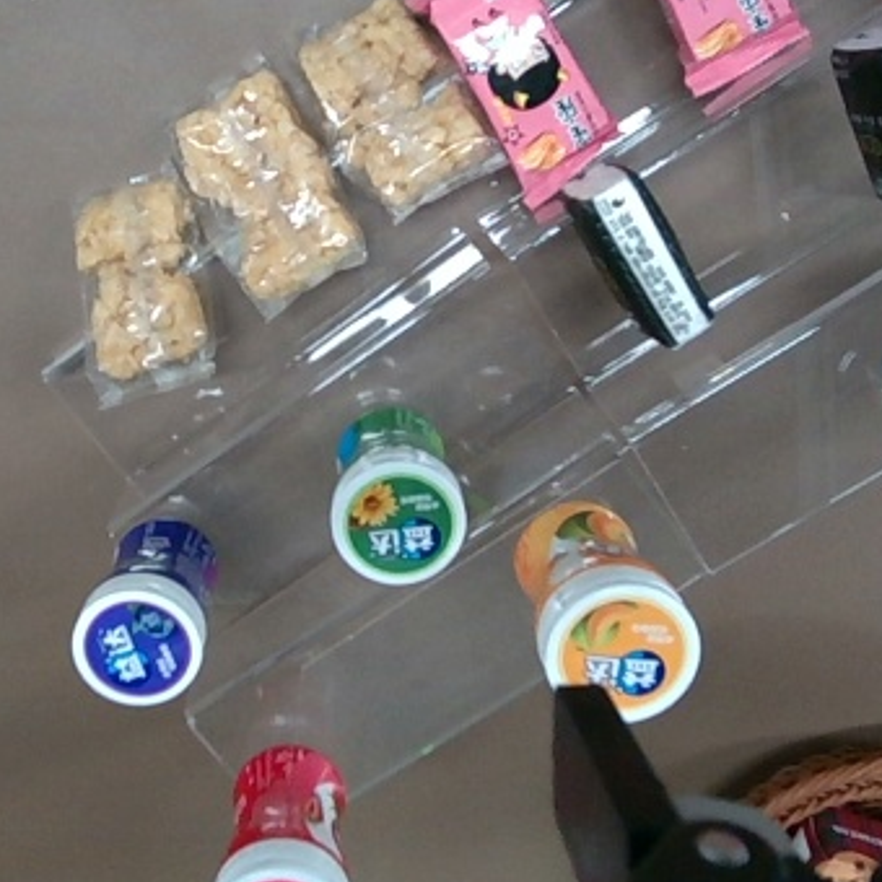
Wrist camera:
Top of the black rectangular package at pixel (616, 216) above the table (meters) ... 0.142
